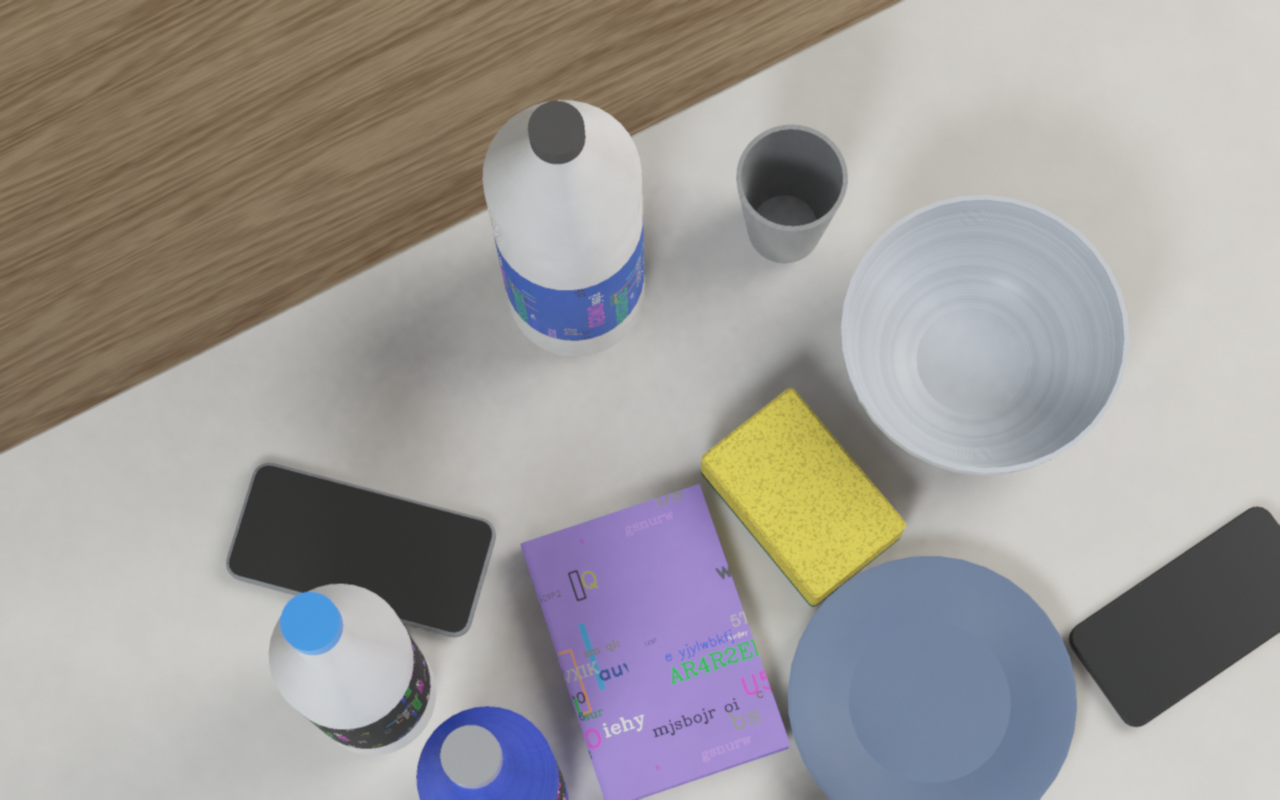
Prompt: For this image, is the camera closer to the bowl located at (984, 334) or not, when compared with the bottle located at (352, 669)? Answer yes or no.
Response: No

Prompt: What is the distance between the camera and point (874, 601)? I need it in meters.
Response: 1.59

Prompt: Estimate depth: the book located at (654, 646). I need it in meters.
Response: 1.58

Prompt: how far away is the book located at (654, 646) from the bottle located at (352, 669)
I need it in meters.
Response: 0.27

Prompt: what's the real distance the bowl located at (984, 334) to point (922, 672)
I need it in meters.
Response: 0.22

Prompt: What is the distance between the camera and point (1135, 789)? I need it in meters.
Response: 1.57

